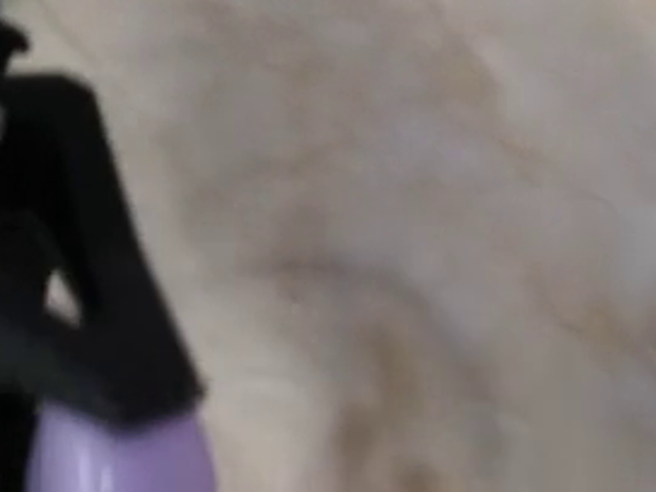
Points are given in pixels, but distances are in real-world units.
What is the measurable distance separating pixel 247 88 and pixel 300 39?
25 mm

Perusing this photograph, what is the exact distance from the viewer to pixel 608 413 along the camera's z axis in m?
0.256

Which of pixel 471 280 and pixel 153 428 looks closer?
pixel 153 428

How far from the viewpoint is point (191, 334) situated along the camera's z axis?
367 mm

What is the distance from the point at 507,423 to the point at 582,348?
0.078 ft

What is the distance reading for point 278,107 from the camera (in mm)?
386

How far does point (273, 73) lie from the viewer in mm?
396

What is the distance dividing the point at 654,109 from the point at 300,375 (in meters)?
0.116

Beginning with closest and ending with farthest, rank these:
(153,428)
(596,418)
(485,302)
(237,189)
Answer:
(153,428) < (596,418) < (485,302) < (237,189)

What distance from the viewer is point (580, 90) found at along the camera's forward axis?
11.83 inches

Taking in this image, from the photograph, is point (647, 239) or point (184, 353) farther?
point (647, 239)

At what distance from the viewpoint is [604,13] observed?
0.306m

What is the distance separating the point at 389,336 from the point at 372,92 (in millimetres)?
82

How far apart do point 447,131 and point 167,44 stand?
0.162 metres

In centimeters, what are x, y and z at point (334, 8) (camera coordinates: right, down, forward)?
(0.2, -7.6, 38.9)

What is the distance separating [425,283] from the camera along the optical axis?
309 millimetres

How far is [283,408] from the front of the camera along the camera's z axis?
1.068ft

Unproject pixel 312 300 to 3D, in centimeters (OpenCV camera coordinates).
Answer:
(-0.4, 1.5, 33.6)

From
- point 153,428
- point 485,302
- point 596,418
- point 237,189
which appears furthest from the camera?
point 237,189

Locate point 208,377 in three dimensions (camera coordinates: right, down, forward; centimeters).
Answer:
(-3.4, 3.8, 35.3)

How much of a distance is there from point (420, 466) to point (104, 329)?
149 mm

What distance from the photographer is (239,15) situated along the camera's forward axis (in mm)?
426
